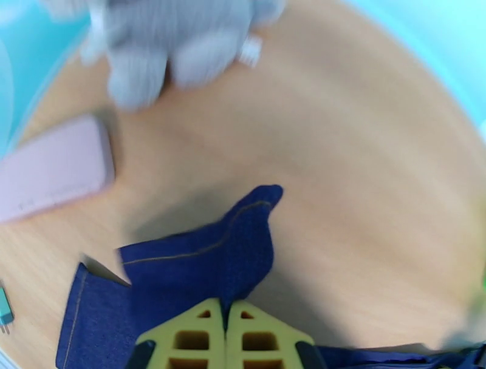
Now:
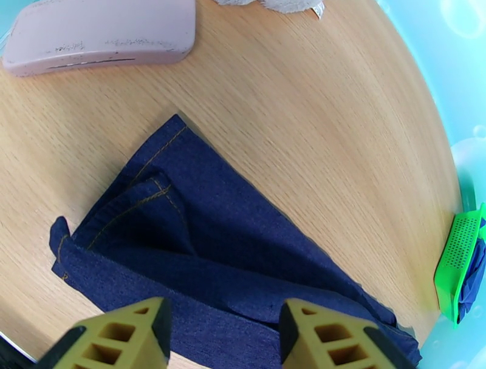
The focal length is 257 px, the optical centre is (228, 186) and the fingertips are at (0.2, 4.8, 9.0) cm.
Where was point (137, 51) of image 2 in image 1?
[67, 199]
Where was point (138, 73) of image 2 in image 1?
[85, 206]
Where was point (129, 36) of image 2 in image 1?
[57, 187]
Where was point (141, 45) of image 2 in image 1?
[67, 194]
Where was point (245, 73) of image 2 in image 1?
[175, 175]
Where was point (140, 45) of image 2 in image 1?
[66, 193]
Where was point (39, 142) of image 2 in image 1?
[38, 270]
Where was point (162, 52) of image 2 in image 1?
[84, 194]
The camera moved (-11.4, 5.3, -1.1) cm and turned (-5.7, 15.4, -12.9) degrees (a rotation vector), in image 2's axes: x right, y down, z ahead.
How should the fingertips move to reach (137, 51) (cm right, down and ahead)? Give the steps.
Match in image 1: (67, 199)
Lens distortion: too large to triangulate
Depth by eye ≈ 15.2 cm
Right of the camera ≈ -6.4 cm
Down from the camera ≈ -9.6 cm
From the fingertips = (right, down, depth) − fingertips = (-6.4, -9.6, 15.2) − (0.2, 4.8, 9.0) = (-6.6, -14.4, 6.2) cm
Would the fingertips close on that exact spot? no
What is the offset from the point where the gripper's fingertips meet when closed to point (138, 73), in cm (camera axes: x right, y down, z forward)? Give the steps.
Match in image 1: (85, 206)
Lens distortion: too large to triangulate
Depth by eye ≈ 17.8 cm
Right of the camera ≈ -7.1 cm
Down from the camera ≈ -8.9 cm
From the fingertips = (right, down, depth) − fingertips = (-7.1, -8.9, 17.8) − (0.2, 4.8, 9.0) = (-7.3, -13.7, 8.8) cm
Would the fingertips close on that exact spot? no
